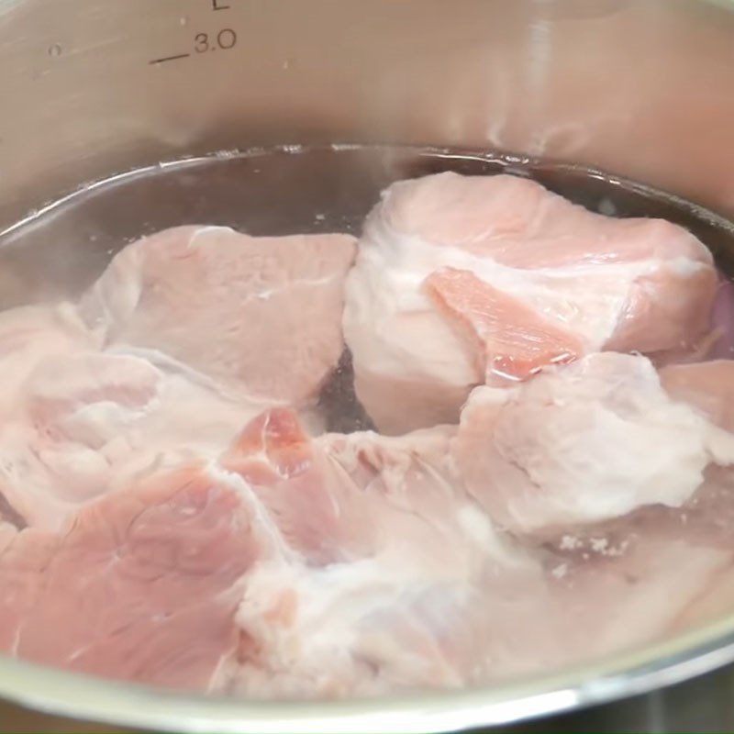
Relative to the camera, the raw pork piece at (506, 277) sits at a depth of 40.3 cm.
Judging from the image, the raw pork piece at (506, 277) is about 9.5 cm long.
